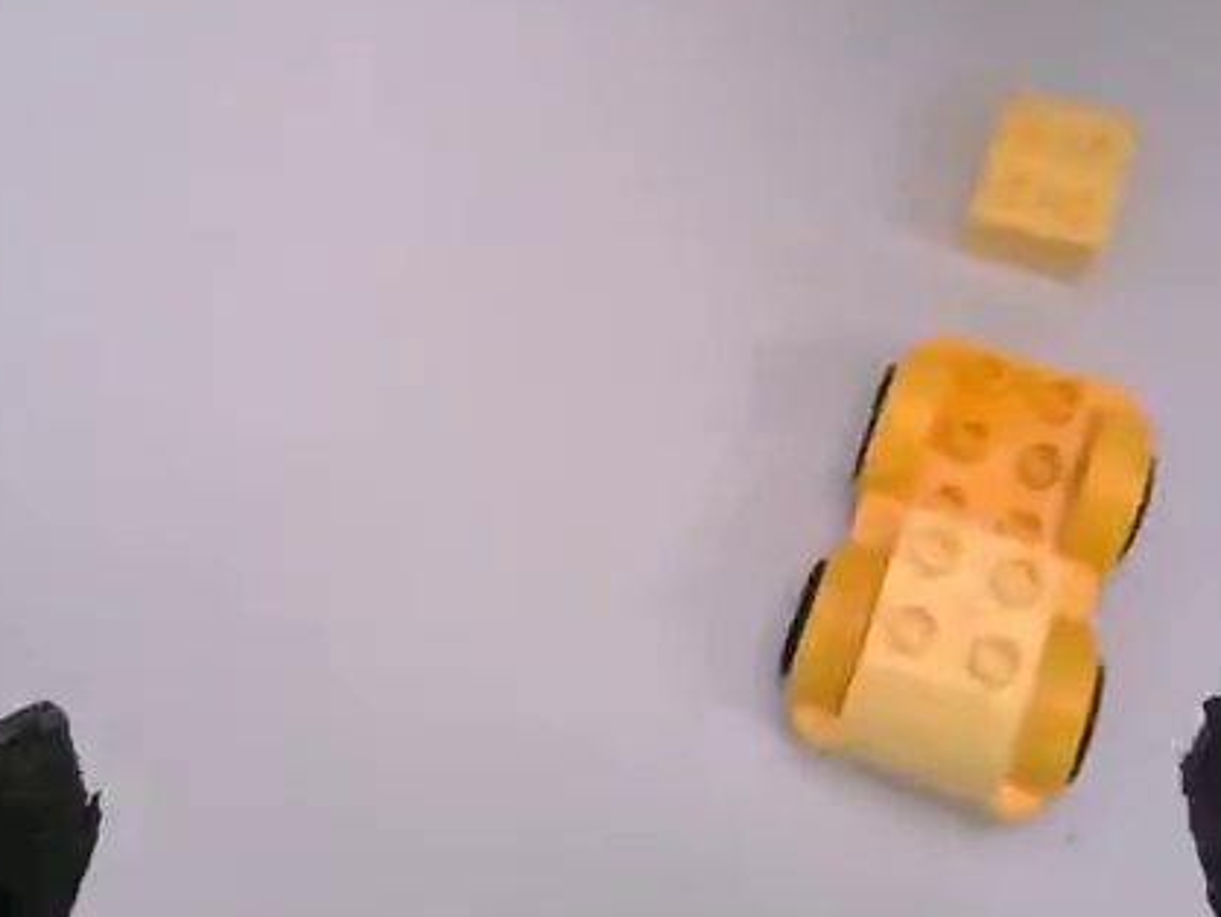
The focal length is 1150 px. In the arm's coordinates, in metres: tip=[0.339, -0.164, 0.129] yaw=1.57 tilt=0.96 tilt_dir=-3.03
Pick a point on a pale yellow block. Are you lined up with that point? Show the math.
Pale yellow block: pixel (1041, 214)
Spot straight below the gripper: (769, 879)
Offset right in the image ~ 0.075 m
Offset up in the image ~ 0.142 m
Image right, in the arm's axes = (cos(yaw), sin(yaw)) = (cos(1.57), sin(1.57)) = (0.001, 1.000)
Image up, in the arm's axes = (-sin(yaw), cos(yaw)) = (-1.000, 0.001)
Move = offset right * image right + offset up * image up = 0.075 * (0.001, 1.000) + 0.142 * (-1.000, 0.001) = (-0.142, 0.075) m
Goal = tip + move = (0.339, -0.164) + (-0.142, 0.075) = (0.197, -0.089) m
Length of the move = sqrt((-0.142)**2 + 0.075**2) = 0.161 m
Lined up (within 0.02 m)? 0.161 >= 0.02, so no
